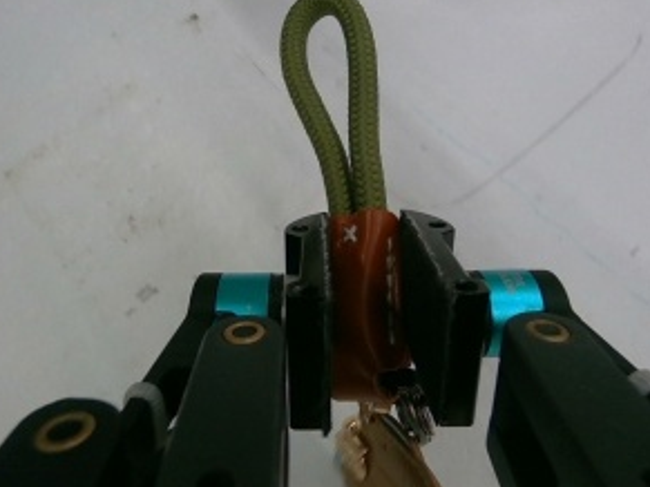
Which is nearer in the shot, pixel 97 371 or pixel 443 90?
pixel 97 371

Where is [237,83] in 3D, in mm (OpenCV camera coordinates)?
(-41, -75, 225)

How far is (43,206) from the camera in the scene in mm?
214

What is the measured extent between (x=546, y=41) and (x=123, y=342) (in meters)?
0.22

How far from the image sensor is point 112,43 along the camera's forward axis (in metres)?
0.24

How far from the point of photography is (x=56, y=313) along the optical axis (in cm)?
19.4

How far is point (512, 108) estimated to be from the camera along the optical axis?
20.4cm

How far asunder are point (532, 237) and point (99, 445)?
0.17m

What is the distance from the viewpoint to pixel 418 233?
9.2cm

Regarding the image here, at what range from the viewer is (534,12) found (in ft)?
0.72

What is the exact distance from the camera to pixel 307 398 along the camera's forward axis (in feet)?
0.26

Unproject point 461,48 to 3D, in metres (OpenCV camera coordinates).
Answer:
(0.061, -0.088, 0.218)

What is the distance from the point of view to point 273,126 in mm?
213

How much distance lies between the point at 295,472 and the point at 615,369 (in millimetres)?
128

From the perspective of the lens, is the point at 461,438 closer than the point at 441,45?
Yes

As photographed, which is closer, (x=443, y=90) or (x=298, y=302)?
(x=298, y=302)

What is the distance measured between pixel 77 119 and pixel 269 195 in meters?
0.11

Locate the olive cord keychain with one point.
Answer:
(340, 115)
